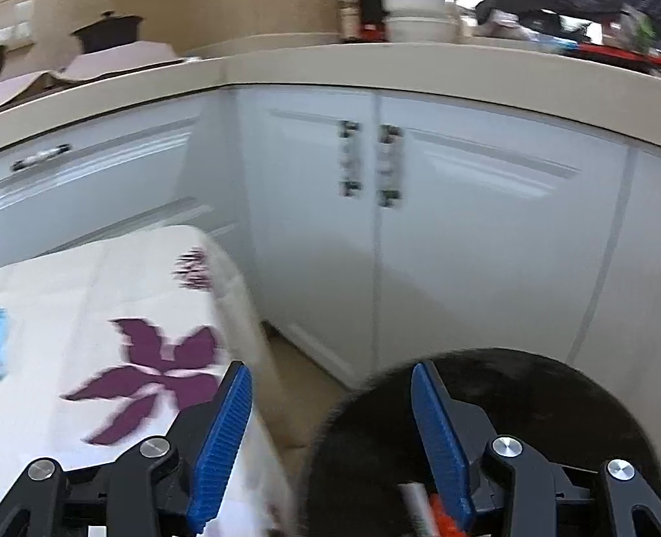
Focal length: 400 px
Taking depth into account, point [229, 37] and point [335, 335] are 79.5 cm apart.
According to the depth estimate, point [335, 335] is 84.1 cm from the camera.
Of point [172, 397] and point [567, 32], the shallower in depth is point [172, 397].
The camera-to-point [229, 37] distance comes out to 89.6 cm.
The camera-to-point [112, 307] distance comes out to 28.6 cm.
